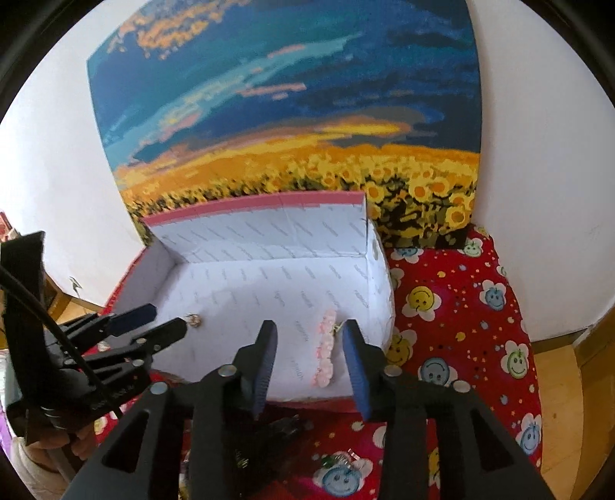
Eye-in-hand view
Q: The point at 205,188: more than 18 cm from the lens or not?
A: Yep.
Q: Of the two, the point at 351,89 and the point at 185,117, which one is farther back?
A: point at 185,117
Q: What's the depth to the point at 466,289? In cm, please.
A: 20
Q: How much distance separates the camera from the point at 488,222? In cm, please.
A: 26
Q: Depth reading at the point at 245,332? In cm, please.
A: 21
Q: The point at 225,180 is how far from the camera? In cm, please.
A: 25
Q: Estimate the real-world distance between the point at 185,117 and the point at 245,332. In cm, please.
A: 24
